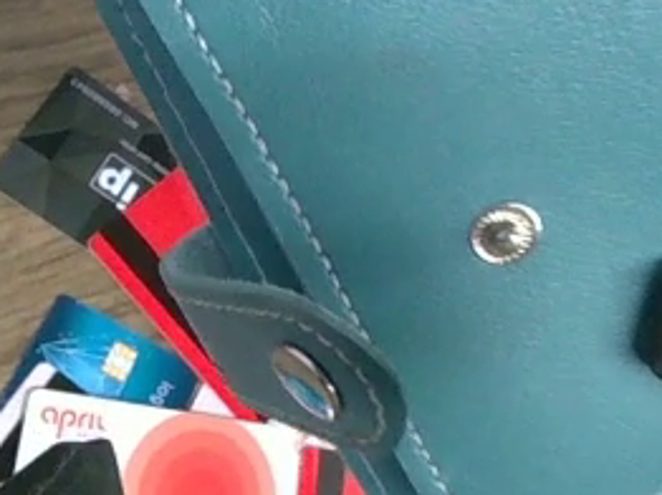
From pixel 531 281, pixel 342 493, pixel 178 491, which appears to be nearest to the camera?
pixel 531 281

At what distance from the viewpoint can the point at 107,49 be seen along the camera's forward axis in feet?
1.159

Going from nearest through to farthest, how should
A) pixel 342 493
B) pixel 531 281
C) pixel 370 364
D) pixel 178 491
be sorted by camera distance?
pixel 370 364 < pixel 531 281 < pixel 178 491 < pixel 342 493

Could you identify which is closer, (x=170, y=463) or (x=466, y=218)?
(x=466, y=218)

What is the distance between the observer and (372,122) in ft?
0.375

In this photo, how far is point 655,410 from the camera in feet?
0.450

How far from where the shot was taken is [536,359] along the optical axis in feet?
0.432

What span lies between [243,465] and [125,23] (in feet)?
0.783

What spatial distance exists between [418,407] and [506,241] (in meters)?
0.027

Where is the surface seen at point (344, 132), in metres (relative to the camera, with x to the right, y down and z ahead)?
(0.002, -0.013, 0.115)

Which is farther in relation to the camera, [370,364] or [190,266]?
[190,266]

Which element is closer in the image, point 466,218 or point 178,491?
point 466,218

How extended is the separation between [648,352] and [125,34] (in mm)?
79

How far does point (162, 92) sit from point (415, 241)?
0.117 feet

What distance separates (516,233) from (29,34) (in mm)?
261

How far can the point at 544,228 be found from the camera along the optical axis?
0.402 ft

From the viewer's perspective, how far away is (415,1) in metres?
0.108

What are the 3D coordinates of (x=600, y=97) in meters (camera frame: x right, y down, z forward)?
(0.032, -0.018, 0.114)

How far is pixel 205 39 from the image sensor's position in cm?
10.9

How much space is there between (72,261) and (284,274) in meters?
0.214

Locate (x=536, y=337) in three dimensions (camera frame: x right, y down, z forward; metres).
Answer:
(0.027, 0.012, 0.130)

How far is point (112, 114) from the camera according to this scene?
34.7 centimetres

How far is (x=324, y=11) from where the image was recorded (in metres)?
0.108
